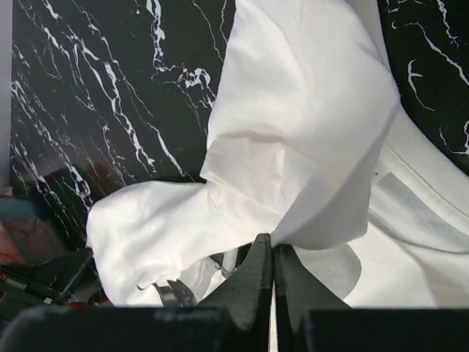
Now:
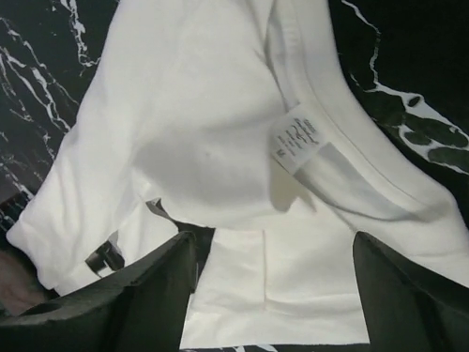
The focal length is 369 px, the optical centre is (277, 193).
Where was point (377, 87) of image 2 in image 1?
[467, 151]
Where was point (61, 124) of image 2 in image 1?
[123, 119]
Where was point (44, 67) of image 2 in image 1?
[117, 63]
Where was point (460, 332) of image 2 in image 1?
on the gripper
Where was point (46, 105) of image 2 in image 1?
[111, 99]
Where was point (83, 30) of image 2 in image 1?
[162, 36]
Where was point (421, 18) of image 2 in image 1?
out of view
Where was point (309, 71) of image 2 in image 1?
[395, 122]
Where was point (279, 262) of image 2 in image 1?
hidden
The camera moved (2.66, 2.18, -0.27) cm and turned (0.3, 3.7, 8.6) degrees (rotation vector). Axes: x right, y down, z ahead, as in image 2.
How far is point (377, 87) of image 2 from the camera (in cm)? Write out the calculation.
Same point in image 1: (467, 151)
Lens distortion: small
With the camera's turn undone = (467, 151) rotated by (-0.3, -3.7, -8.6) degrees = (430, 129)
Disparity in x = 430 − 377 = 53 px
Pixels from centre = 430 − 277 = 153 px
Depth = (focal length × move right − pixels from centre × move ahead) / disparity = (369 × 2.66 − 153 × (-0.27)) / 53 = (981.54 − (-41.31)) / 53 = 1022.85 / 53 = 19.3 cm
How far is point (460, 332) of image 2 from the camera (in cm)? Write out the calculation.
Same point in image 1: it moves with the camera, so can't triangulate
Depth by eye ≈ 6.5 cm
